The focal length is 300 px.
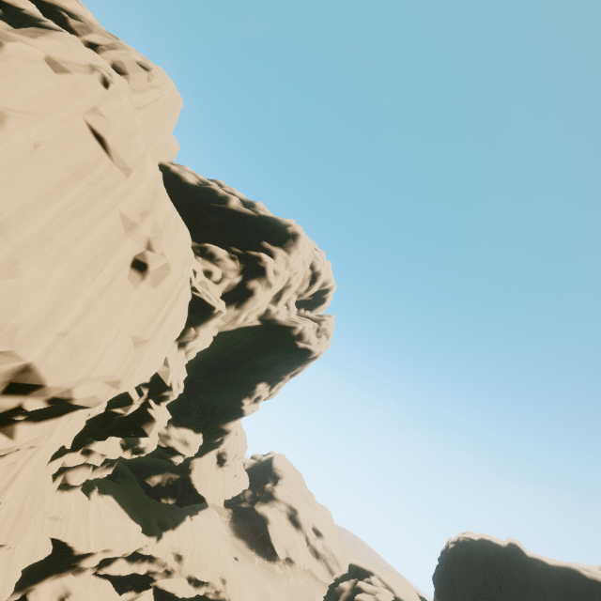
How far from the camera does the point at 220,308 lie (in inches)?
805

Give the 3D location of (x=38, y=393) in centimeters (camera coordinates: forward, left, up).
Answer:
(823, 717, -256)

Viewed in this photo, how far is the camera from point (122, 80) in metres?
13.7

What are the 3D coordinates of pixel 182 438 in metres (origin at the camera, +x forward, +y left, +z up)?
(35.03, 13.74, -16.04)

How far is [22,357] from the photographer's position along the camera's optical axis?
7.59 metres

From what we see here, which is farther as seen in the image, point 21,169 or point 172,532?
point 172,532

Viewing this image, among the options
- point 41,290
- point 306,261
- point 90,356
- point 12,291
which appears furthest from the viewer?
point 306,261

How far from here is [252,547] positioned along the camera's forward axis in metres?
75.1

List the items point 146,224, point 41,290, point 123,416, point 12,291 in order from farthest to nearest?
point 123,416, point 146,224, point 41,290, point 12,291

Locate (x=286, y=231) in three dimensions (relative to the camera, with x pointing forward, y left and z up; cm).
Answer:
(3186, 144, 732)

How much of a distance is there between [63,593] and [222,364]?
882 inches

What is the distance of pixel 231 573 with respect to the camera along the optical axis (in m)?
43.5

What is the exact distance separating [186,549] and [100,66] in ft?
164

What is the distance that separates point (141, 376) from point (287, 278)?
22.6 m

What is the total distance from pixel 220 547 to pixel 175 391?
134ft

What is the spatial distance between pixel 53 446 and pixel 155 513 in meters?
36.7

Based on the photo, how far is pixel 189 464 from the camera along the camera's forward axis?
42.0 m

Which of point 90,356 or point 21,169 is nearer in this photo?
point 21,169

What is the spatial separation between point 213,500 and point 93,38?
48.0 meters

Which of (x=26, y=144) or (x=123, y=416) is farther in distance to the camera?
(x=123, y=416)

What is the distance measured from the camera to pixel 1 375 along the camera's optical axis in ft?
24.3

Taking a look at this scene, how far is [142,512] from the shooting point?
122 ft

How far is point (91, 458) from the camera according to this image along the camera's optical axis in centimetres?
2183
